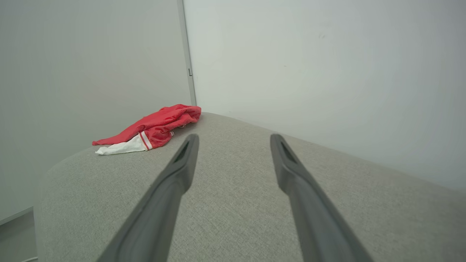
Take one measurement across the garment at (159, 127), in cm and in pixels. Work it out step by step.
Actual size ~ 27.5 cm
Edges: (105, 154), (200, 108)
Size in pixels = sqrt((200 - 105)**2 + (154 - 108)**2) = 106 px
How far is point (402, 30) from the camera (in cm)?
38.8
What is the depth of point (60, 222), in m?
0.261
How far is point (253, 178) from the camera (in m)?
0.311
